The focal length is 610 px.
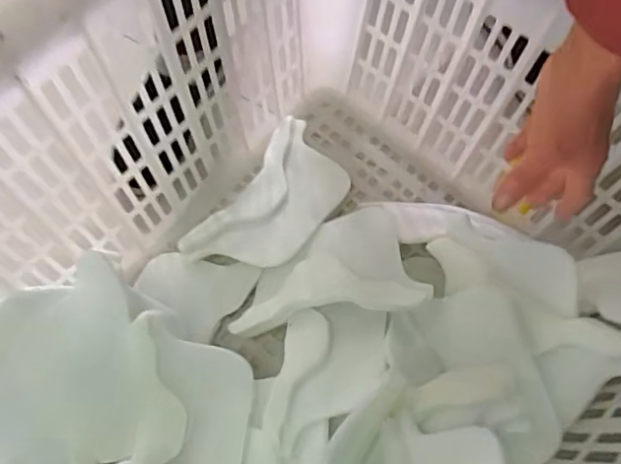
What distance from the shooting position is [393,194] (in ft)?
2.69

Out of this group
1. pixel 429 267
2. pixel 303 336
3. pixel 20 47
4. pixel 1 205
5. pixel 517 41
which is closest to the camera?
pixel 20 47

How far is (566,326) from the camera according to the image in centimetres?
57.3

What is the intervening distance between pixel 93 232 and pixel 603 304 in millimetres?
527

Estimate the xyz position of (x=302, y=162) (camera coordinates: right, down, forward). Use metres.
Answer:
(-0.011, -0.091, 0.800)

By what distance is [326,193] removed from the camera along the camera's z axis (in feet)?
2.55

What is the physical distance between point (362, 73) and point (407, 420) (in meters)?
0.44

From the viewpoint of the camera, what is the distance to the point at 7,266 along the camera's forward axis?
1.954 feet

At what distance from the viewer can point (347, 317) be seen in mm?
687

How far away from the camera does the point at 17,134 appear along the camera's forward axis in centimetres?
49.9

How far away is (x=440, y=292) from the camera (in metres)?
0.68

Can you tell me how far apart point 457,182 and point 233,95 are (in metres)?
0.32

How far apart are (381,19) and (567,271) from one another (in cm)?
34.8

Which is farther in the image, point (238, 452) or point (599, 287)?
point (238, 452)

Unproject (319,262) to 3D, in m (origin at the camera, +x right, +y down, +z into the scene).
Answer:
(0.011, 0.034, 0.687)

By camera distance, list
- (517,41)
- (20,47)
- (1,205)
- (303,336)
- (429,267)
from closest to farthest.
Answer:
(20,47), (1,205), (517,41), (303,336), (429,267)

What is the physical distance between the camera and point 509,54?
24.69 inches

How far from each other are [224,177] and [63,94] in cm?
31.2

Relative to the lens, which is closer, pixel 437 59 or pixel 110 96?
pixel 110 96

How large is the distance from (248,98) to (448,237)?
298 mm

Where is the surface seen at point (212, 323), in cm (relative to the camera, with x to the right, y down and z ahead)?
(-11.8, 11.0, 73.1)

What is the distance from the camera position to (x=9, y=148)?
0.50m

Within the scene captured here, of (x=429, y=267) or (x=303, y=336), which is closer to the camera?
(x=303, y=336)
